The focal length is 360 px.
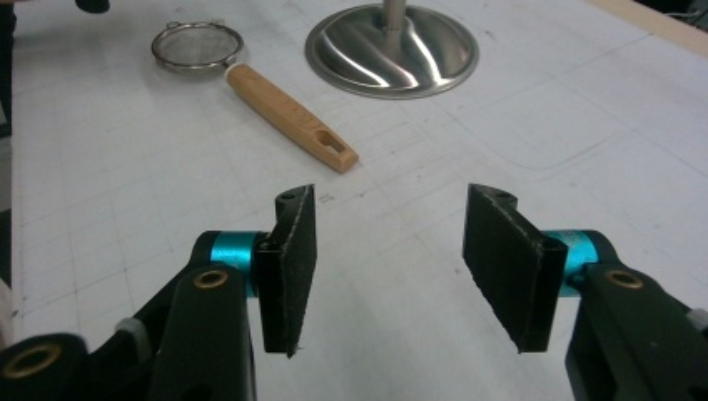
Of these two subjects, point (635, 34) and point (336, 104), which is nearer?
point (336, 104)

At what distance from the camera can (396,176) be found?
0.23m

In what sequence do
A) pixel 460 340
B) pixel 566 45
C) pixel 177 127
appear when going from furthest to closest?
pixel 566 45
pixel 177 127
pixel 460 340

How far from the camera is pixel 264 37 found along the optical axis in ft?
1.08

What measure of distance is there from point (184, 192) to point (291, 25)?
0.670ft

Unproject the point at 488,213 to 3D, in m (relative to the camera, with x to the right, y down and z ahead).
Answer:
(0.035, 0.003, 0.093)

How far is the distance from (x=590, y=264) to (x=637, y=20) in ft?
1.28

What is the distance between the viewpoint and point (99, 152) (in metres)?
0.24

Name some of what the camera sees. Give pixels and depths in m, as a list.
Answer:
- strainer (283, 109): 0.240 m

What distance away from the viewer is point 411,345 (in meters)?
0.17

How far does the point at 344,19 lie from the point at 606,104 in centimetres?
22.4

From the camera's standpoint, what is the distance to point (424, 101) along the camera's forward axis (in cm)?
27.0

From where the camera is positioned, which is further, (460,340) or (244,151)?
(244,151)

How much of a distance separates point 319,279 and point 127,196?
0.13m

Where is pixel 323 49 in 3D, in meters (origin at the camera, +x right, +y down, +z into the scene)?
(-0.025, -0.127, 0.304)

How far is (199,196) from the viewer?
21.9 centimetres

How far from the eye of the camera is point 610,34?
0.33 meters

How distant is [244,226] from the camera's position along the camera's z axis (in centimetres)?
20.6
